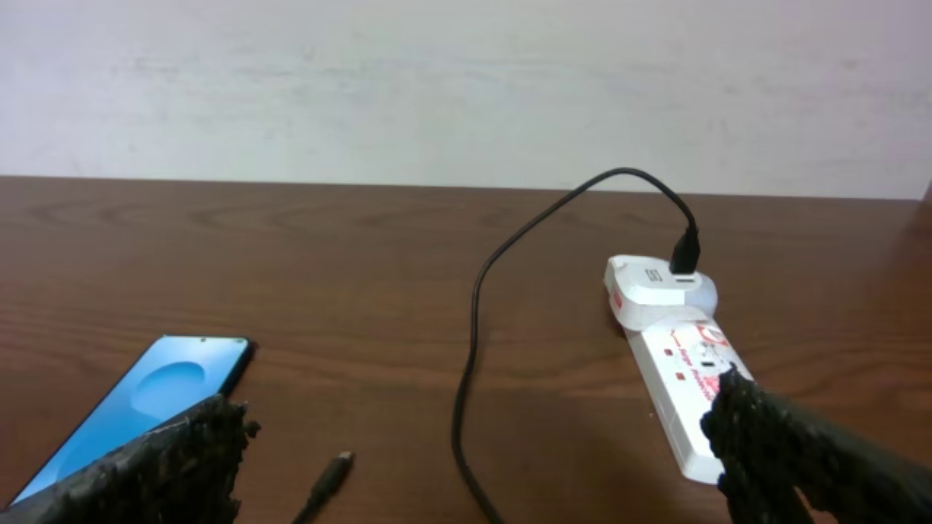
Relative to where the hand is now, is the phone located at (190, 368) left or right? Left
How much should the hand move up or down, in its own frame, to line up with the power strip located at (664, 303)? Down: 92 mm
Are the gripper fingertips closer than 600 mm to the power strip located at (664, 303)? Yes
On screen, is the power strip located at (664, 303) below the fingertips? No
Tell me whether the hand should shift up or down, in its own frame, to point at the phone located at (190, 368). Down
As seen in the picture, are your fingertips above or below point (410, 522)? Above
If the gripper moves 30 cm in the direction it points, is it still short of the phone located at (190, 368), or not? No
